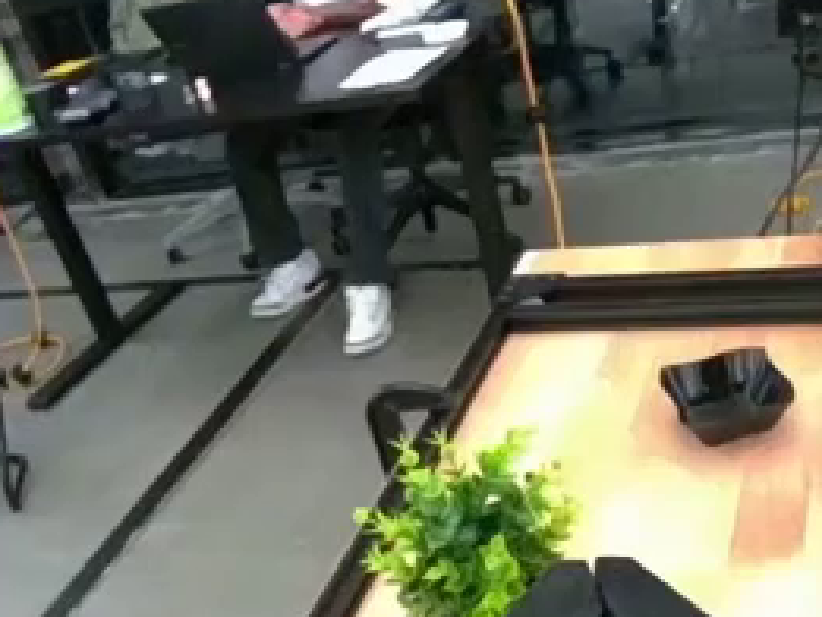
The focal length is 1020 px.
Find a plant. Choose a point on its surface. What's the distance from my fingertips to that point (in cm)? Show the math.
Where the fingertips would meet: pixel (591, 608), depth ~ 11.0 cm
Plant: pixel (477, 530), depth ~ 54.7 cm
Forward = object depth - fingertip depth = 54.7 - 11.0 = 43.7 cm
Right of the fingertips ~ -2.1 cm
Down from the fingertips ~ 3.5 cm
Total distance = sqrt(forward**2 + right**2 + down**2) = sqrt(43.7**2 + (-2.1)**2 + 3.5**2) = 43.9 cm
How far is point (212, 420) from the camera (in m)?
2.402
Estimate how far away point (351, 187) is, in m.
2.409
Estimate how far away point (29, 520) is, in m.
2.212
